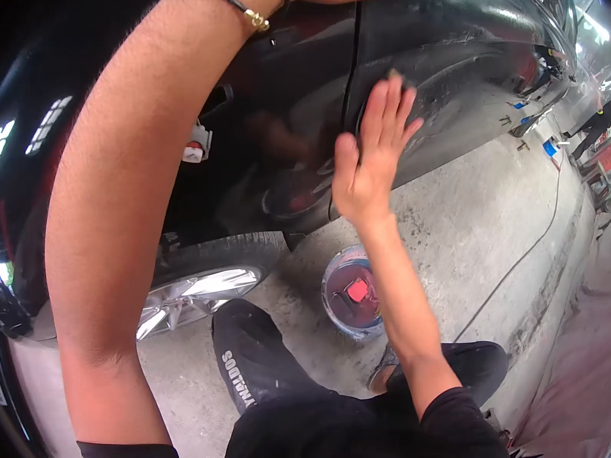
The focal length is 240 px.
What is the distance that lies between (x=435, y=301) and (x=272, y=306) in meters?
0.66

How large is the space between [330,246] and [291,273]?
0.18 m

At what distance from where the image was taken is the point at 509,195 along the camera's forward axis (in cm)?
112.0

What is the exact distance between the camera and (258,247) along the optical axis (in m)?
0.43

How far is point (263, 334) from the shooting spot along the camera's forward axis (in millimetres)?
539

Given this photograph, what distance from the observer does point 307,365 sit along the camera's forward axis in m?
0.74

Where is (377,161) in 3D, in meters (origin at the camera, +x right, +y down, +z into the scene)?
(0.081, -0.077, 0.255)

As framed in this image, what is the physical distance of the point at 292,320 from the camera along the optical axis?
0.81 meters

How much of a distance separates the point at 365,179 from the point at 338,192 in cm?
3.5

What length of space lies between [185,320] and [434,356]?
71.7 centimetres

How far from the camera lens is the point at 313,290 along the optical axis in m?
0.86

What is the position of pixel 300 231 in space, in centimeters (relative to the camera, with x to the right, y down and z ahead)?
(-1.2, 0.5, 54.7)

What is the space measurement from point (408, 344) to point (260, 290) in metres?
0.62

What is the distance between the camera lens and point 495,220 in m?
1.04

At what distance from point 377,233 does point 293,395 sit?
39.2 centimetres

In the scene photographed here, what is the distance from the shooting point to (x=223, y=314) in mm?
553

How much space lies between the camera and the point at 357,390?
69.4cm

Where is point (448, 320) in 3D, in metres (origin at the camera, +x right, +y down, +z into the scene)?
(0.609, 0.393, 0.832)
